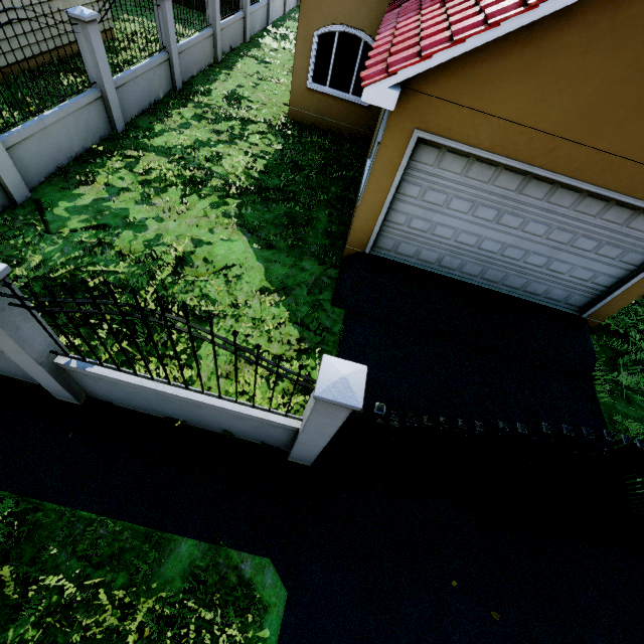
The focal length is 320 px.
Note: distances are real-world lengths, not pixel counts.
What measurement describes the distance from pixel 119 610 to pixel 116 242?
5.79 metres

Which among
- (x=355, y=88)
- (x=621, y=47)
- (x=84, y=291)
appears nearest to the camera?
(x=621, y=47)

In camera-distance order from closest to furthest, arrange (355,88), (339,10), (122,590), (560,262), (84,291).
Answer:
(122,590) → (84,291) → (560,262) → (339,10) → (355,88)

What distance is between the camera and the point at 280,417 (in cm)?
393

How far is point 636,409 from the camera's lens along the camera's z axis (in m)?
6.54

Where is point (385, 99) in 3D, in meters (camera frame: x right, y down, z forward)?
(0.90, -3.14, 4.54)

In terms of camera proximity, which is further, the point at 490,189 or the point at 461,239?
the point at 461,239

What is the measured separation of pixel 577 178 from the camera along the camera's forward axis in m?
5.12

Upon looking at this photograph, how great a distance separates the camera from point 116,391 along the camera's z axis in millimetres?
4242

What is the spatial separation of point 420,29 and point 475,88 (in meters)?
1.39

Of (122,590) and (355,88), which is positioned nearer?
(122,590)

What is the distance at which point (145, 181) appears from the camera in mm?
7520

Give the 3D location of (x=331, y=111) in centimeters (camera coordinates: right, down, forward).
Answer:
(31, -682, 1041)

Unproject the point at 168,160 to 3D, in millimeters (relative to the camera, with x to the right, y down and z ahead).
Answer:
(-3902, -4107, 8188)

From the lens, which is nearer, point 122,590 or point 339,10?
point 122,590

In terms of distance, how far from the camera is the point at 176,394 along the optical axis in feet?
12.6

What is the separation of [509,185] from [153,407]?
6.63m

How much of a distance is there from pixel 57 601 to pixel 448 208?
774cm

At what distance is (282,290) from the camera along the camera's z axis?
255 inches

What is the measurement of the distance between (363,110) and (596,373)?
9614mm

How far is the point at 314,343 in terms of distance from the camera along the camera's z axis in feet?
19.4

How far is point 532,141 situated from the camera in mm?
4844

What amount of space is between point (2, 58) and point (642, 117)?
554 inches
